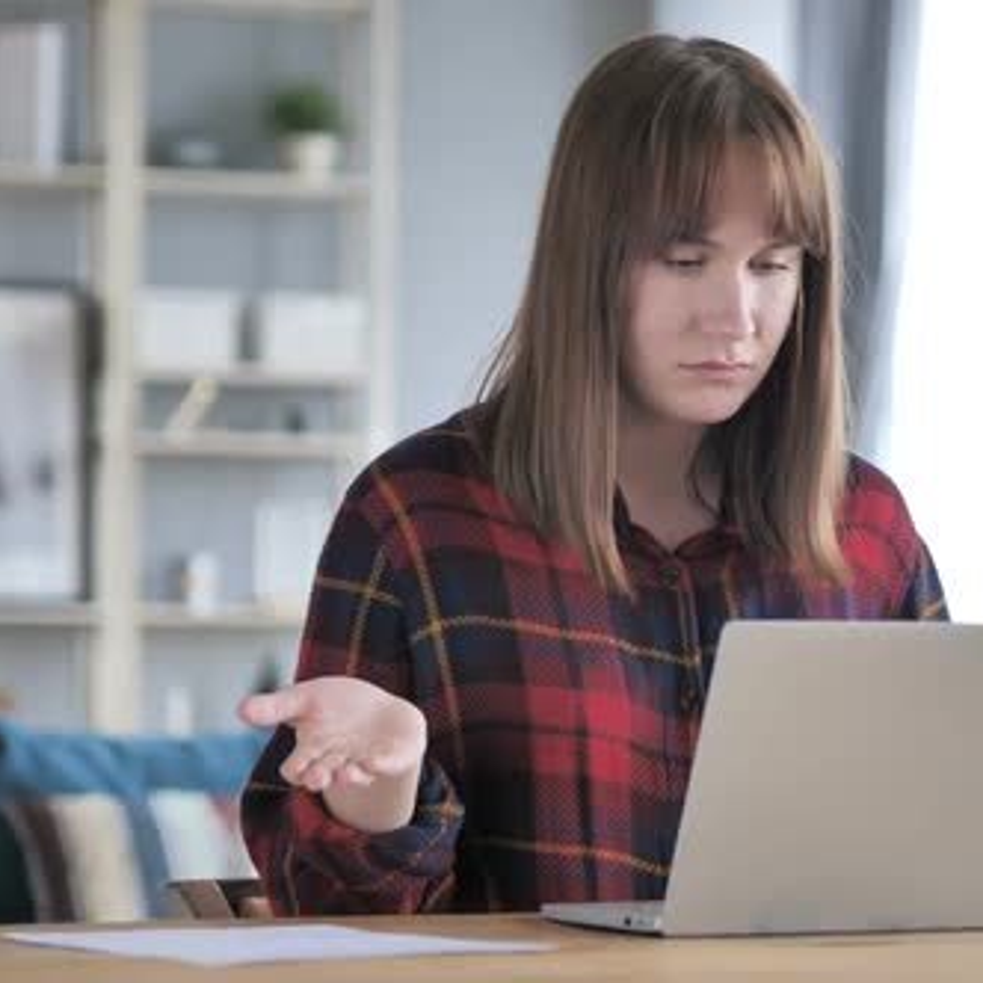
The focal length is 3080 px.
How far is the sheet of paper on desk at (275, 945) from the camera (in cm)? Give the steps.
Edge pixels: (3, 935), (550, 948)
Real size ~ 32.2 cm
Size in the image = sqrt((550 - 3)**2 + (948 - 935)**2) = 547 px
Distance from the camera = focal length * real size / size in the image = 3080 * 32.2 / 547 = 181.3 cm
